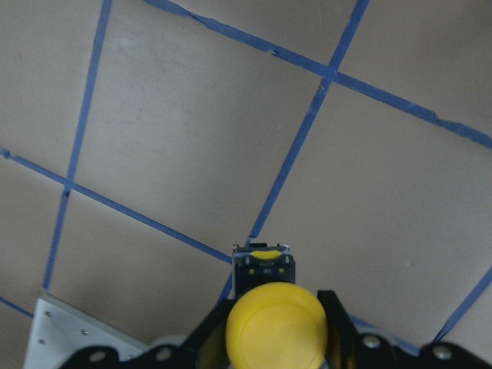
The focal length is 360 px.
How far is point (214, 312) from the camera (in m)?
0.14
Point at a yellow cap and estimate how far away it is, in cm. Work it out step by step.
Pixel: (277, 327)
Edges: (227, 325), (327, 325)
Size in pixels = 327 − 227 = 100 px
Physical size ≈ 3.7 cm
Depth = focal length × physical size ÷ size in pixels = 360 × 3.7 ÷ 100 = 13.3 cm
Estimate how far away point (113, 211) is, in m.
0.45
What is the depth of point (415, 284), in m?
0.39
